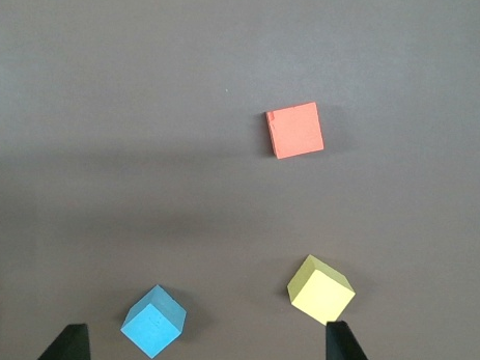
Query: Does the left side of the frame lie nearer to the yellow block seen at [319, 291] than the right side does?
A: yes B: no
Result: B
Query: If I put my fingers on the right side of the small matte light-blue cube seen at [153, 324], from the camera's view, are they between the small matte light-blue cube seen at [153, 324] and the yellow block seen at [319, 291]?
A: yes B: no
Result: A
